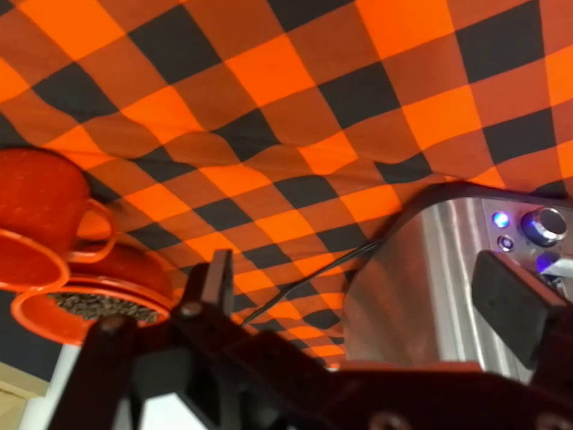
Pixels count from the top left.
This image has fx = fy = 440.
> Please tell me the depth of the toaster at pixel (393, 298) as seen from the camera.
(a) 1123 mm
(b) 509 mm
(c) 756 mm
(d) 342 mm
d
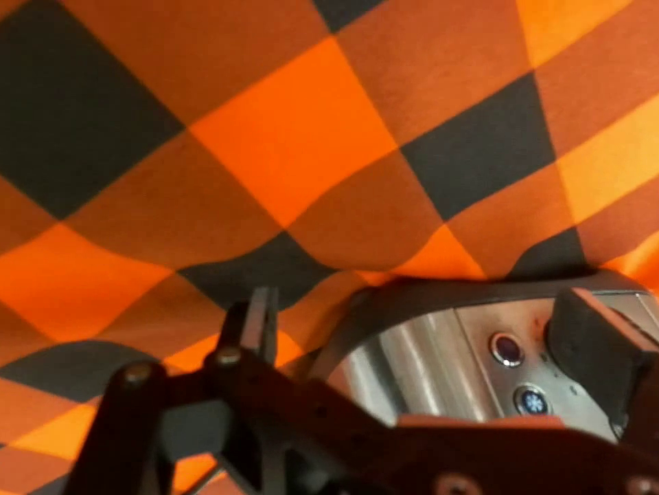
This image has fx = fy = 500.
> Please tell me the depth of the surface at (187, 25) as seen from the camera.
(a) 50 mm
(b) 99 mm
b
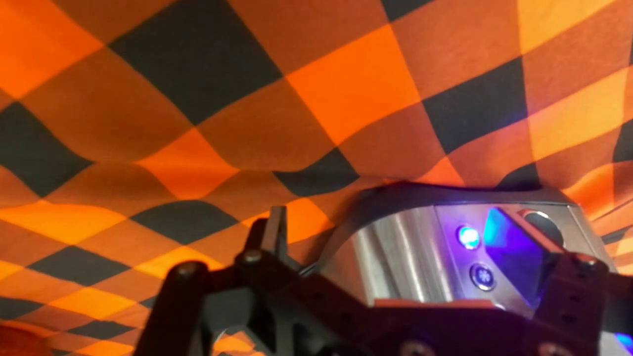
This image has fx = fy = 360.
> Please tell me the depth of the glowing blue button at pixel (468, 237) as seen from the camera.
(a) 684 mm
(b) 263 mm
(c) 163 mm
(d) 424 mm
c
